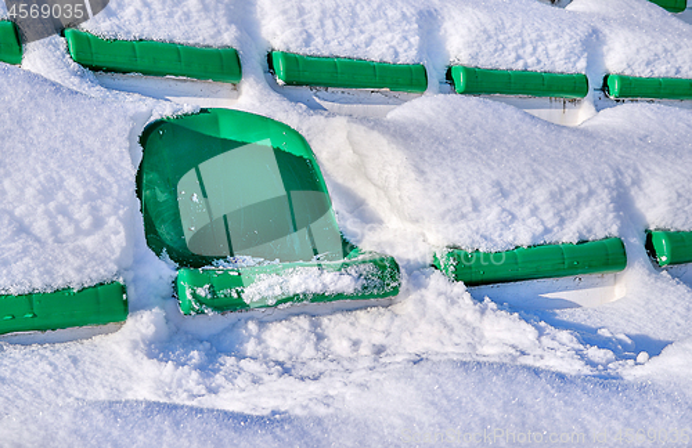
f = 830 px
[INFO] deeper object, pixel (x=291, y=71) vs pixel (x=199, y=300): Pixel (x=291, y=71)
[INFO] line length the glossy green plastic at pixel (x=245, y=212) to pixel (x=47, y=274): 0.37 m
[INFO] depth at the glossy green plastic at pixel (x=245, y=212): 1.52 m
